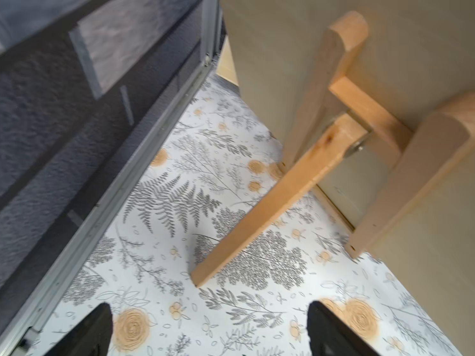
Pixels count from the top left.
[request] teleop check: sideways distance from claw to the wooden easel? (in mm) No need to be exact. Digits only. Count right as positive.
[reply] 112
